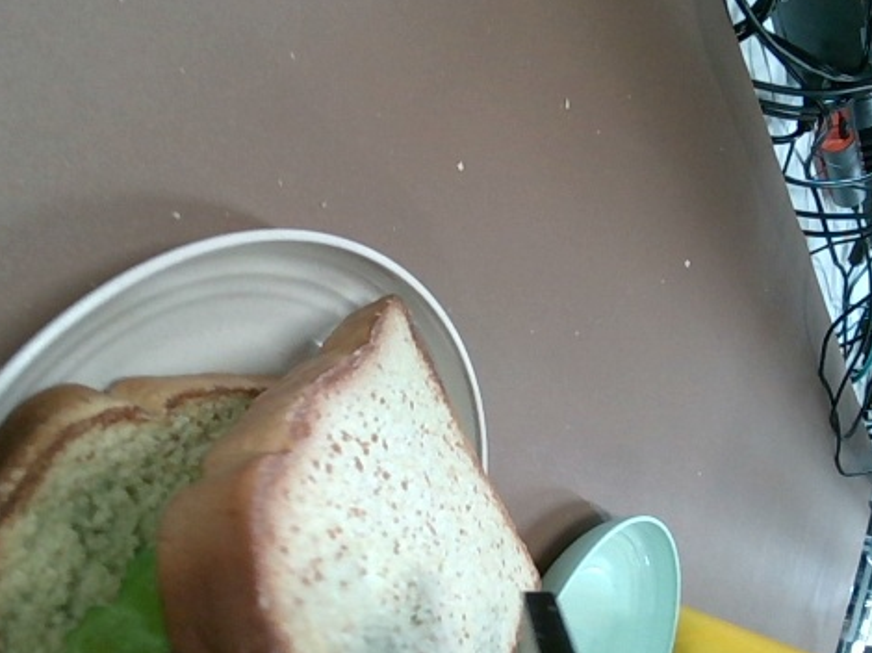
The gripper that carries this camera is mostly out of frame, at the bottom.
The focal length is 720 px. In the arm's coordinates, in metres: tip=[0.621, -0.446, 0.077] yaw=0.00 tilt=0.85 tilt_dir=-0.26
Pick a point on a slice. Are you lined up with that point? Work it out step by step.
Slice: at (346, 568)
Spot straight below the gripper: (384, 624)
Offset right in the image ≈ -0.018 m
Offset up in the image ≈ 0.028 m
Image right, in the arm's axes = (cos(yaw), sin(yaw)) = (cos(0.00), sin(0.00)) = (1.000, 0.000)
Image up, in the arm's axes = (-sin(yaw), cos(yaw)) = (0.000, 1.000)
Move = offset right × image right + offset up × image up = -0.018 × (1.000, 0.000) + 0.028 × (0.000, 1.000) = (-0.018, 0.028) m
Goal = tip + move = (0.621, -0.446) + (-0.018, 0.028) = (0.603, -0.418) m
Distance to move = √((-0.018)² + 0.028²) = 0.033 m
Lined up (within 0.02 m)? 0.033 ≥ 0.02, so no
